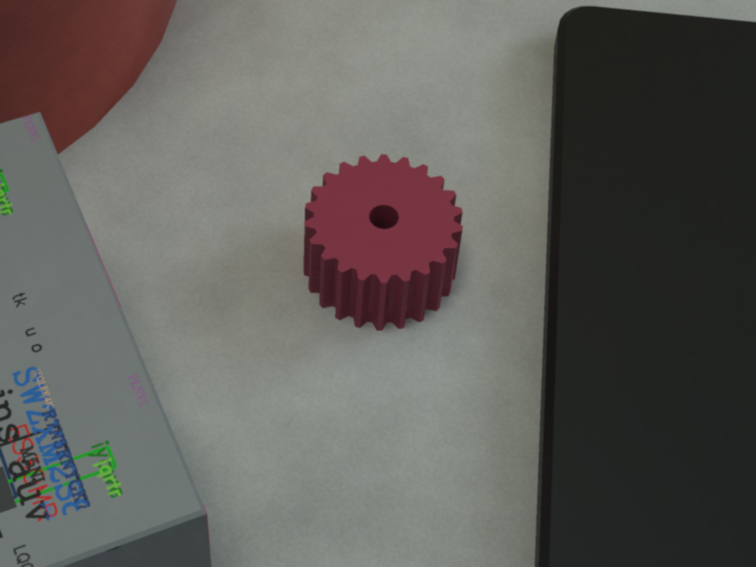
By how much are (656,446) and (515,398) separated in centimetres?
3.7

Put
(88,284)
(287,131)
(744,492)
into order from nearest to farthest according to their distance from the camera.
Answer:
(88,284)
(744,492)
(287,131)

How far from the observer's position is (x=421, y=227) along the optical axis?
39.4 centimetres

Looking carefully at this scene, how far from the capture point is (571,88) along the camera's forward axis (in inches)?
16.99

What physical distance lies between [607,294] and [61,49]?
142mm

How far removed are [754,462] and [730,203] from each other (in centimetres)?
7.2

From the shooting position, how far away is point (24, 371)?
1.047 ft

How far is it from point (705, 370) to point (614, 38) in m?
0.102

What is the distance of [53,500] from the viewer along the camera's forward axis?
0.304 metres

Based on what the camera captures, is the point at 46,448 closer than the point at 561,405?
Yes

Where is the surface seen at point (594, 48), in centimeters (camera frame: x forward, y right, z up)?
(44.0, 5.7, 6.2)

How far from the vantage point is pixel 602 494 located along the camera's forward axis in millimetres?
367

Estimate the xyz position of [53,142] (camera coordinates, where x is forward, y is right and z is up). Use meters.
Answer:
(0.421, -0.082, 0.036)

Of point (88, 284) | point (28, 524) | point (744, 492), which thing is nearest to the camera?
point (28, 524)

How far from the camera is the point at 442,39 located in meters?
0.455

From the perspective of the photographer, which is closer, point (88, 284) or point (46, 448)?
point (46, 448)

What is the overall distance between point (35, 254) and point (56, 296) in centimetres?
1.1

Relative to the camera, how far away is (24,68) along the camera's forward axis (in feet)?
1.287

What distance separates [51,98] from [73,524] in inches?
5.54

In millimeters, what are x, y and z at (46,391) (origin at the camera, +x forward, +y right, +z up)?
(317, -63, -21)

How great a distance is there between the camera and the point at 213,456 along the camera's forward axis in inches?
15.00

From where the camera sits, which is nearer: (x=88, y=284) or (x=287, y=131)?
(x=88, y=284)

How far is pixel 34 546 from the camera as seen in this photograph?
11.77 inches
